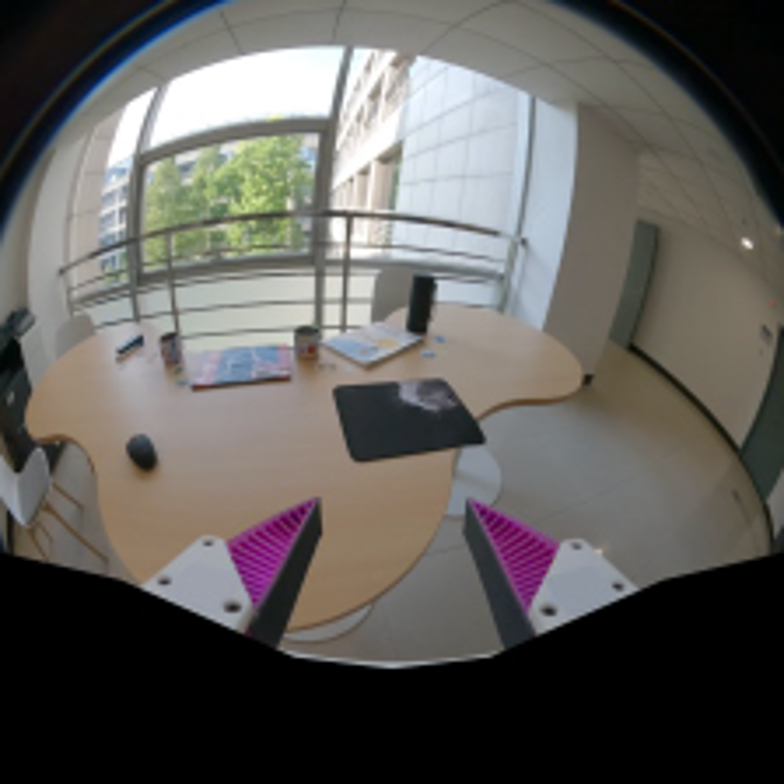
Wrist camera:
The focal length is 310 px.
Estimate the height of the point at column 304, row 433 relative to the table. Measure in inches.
It's 0.0 inches up.

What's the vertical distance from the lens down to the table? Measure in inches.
It's 16.4 inches up.

